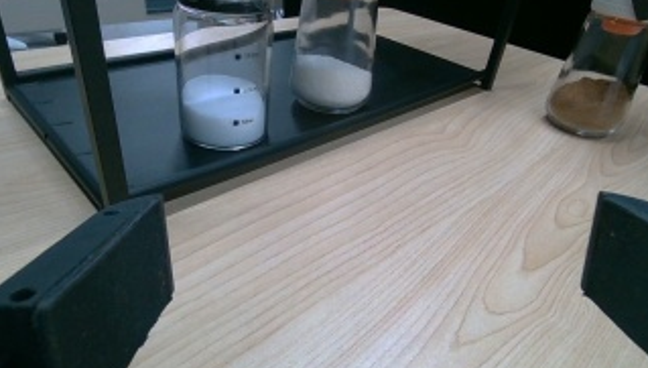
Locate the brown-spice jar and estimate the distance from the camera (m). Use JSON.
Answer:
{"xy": [602, 51], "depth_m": 0.414}

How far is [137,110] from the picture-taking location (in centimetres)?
39.1

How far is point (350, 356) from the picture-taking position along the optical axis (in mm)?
215

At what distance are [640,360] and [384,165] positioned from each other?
217 mm

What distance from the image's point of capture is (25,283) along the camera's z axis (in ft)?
0.203

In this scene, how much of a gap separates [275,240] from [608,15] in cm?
36.6

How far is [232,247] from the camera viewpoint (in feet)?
0.901

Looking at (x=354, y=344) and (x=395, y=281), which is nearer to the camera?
(x=354, y=344)

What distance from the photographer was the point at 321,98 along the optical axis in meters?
0.413

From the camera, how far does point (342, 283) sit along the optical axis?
25.7 centimetres

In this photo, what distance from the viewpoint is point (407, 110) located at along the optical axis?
471 millimetres

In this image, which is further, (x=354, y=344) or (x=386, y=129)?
(x=386, y=129)

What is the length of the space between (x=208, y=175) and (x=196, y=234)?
0.053 meters

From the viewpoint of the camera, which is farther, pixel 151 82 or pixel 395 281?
pixel 151 82

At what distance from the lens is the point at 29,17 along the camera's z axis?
59.24 inches

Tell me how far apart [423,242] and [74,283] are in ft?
0.836

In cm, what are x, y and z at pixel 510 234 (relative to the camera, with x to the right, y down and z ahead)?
(13.3, 3.6, 31.2)

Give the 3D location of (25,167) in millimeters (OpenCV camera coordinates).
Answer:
(-218, -12, 323)
